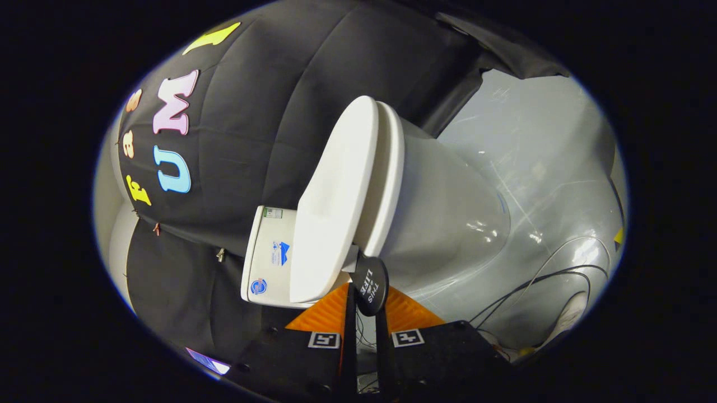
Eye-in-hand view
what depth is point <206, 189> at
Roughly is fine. 0.65 m
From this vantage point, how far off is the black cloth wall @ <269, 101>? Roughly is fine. 0.46 m
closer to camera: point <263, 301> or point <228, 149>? point <263, 301>
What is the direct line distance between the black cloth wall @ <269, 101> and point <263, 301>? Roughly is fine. 0.70 m
